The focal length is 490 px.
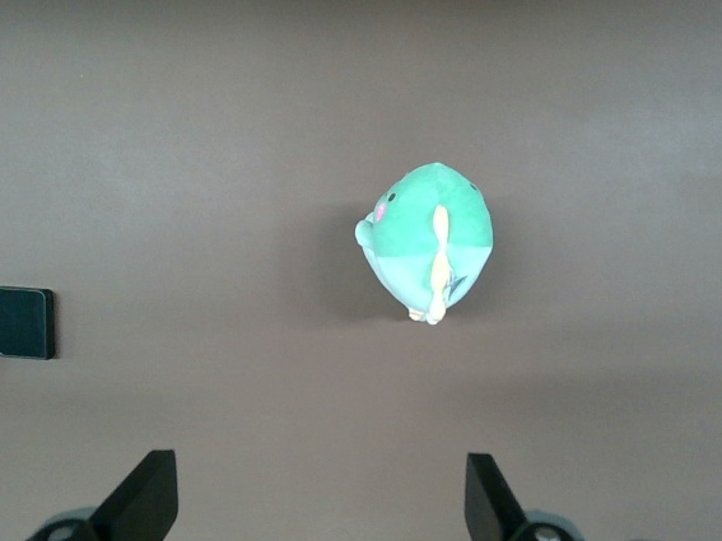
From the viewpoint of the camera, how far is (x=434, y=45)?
55.3 cm

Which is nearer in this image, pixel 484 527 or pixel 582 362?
pixel 484 527

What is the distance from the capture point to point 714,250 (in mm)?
567

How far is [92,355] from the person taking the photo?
0.590m

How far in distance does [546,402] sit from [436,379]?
5.36 inches

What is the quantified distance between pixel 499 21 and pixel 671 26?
188mm

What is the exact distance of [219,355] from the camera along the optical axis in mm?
587

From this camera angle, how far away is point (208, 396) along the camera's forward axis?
1.942 feet

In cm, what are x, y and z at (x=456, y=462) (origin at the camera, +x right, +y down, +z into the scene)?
(11.7, 23.5, 59.4)

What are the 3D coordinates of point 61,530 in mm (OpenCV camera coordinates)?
(-66, 57, 105)

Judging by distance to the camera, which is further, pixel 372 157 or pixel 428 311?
pixel 372 157

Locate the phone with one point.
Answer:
[19,322]

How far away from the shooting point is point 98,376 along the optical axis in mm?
592

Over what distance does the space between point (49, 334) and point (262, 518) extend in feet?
1.128

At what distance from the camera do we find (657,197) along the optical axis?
563 millimetres

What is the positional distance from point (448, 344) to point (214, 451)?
315 mm

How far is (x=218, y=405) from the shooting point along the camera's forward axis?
0.593 metres
